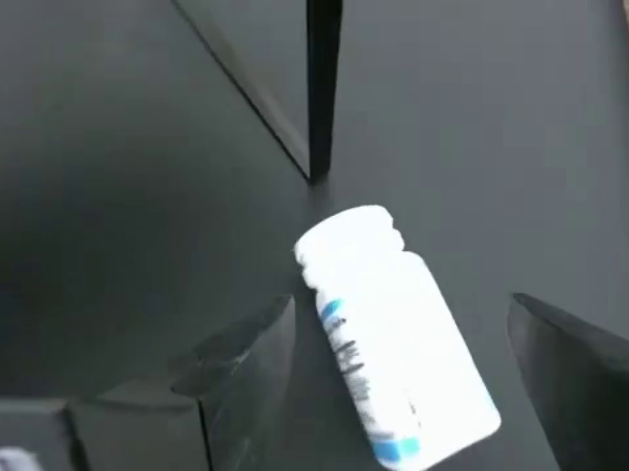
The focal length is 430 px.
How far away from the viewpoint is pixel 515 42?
9.29 inches

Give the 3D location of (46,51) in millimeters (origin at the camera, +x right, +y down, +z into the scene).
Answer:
(-134, -93, 226)

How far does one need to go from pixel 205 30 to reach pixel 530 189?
0.622 feet

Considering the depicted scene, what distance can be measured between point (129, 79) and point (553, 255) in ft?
0.737

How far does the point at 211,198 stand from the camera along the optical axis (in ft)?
0.648

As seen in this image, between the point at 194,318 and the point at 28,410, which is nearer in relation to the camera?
the point at 28,410

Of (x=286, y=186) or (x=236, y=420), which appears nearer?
(x=236, y=420)

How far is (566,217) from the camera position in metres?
0.194

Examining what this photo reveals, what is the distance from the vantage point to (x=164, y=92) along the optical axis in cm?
21.9

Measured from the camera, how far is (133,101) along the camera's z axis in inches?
8.51

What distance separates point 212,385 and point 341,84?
19.1 cm

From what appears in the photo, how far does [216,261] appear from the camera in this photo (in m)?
0.186

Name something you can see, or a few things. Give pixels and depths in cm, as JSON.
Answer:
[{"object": "white bottle", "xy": [388, 343], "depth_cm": 12.1}]

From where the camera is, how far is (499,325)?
17.6 centimetres

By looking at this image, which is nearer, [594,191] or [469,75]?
[594,191]

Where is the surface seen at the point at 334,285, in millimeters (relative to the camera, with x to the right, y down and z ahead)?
(7, 16, 131)

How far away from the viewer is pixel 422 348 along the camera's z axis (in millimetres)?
120

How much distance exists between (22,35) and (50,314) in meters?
0.149
